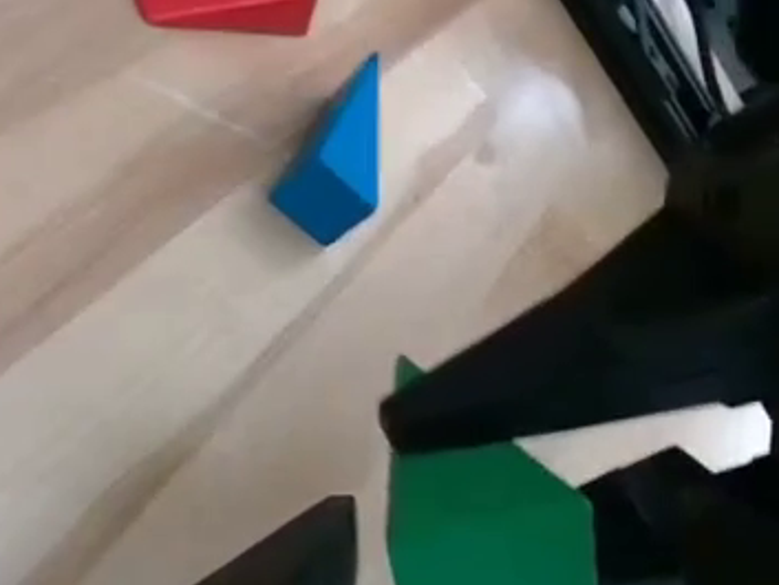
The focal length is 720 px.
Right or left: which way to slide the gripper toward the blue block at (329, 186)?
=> left
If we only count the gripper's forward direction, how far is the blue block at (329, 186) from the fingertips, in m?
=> about 0.141 m
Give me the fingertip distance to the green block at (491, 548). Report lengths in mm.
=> about 13 mm
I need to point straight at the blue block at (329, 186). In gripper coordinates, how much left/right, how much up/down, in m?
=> 0.046 m left, then 0.038 m up
